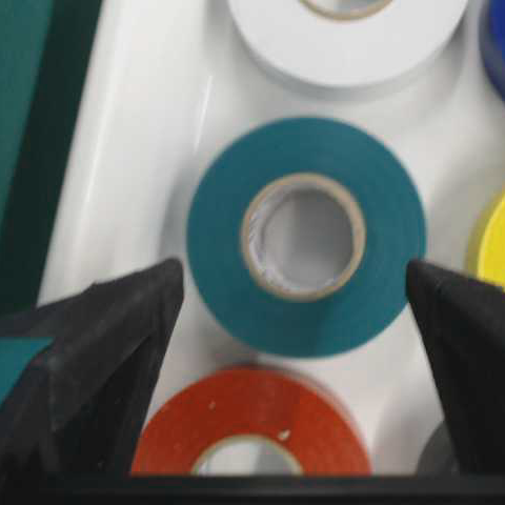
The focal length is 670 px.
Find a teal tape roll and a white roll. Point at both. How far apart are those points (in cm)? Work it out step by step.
Teal tape roll: at (328, 325), depth ≈ 19.6 cm
White roll: at (372, 46), depth ≈ 21.4 cm
Gap across the image ≈ 8.9 cm
Depth gap = 21.4 − 19.6 = 1.8 cm
Total distance = √(gap across the image² + depth gap²) = √(8.9² + 1.8²) = 9.1 cm
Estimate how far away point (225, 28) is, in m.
0.232
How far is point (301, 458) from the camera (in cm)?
19.8
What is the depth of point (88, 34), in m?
0.235
